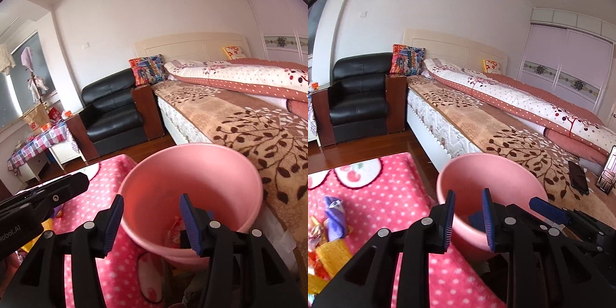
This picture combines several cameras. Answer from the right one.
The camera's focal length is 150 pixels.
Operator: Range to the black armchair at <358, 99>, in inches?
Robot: 38.9 inches
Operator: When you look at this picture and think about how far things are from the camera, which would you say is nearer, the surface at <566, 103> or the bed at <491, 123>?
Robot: The bed at <491, 123>
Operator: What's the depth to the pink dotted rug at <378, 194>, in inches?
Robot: 9.2 inches
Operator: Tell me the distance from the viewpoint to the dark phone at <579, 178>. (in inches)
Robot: 13.5 inches
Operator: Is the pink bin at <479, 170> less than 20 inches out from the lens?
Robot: Yes
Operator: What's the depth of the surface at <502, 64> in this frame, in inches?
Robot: 83.9 inches
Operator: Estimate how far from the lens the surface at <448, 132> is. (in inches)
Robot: 26.4 inches
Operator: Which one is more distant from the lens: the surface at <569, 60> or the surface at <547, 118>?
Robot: The surface at <569, 60>
